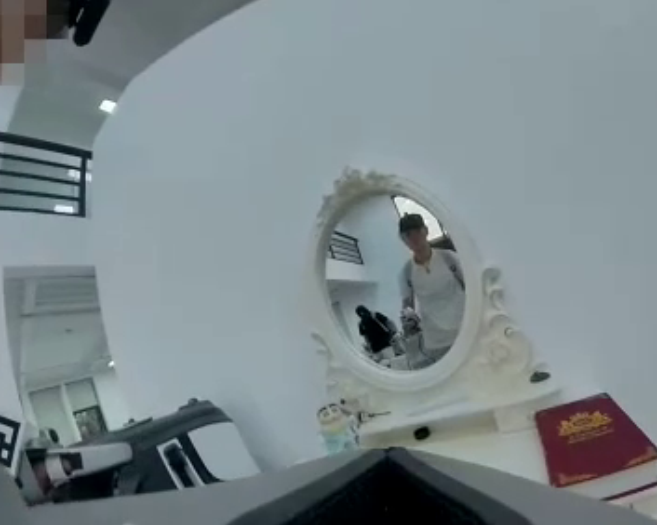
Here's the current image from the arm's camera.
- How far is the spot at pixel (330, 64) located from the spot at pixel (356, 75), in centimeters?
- 15 cm
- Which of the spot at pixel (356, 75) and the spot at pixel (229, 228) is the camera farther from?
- the spot at pixel (229, 228)
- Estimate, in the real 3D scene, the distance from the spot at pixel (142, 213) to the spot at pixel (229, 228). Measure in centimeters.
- 88 cm
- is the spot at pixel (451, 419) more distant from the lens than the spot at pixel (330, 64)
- no
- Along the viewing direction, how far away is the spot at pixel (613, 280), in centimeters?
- 50 cm
